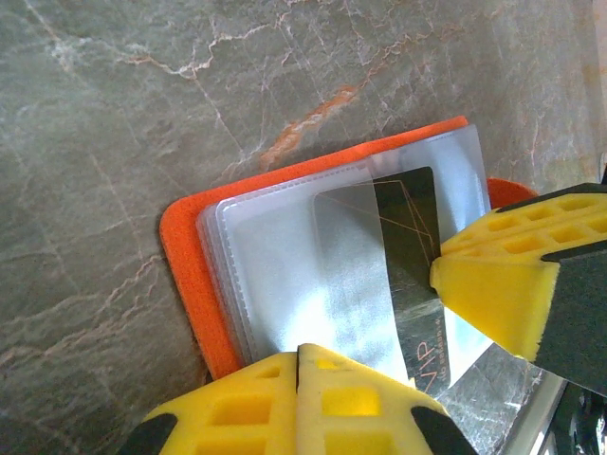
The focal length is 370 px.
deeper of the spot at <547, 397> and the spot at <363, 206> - The spot at <547, 397>.
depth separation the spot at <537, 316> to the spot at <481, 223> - 3.4 cm.
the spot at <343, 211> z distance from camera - 10.6 cm.
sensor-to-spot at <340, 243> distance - 10.5 cm.
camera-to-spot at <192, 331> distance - 8.6 cm.
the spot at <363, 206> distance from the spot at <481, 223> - 6.1 cm.
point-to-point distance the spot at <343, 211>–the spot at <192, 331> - 5.1 cm.
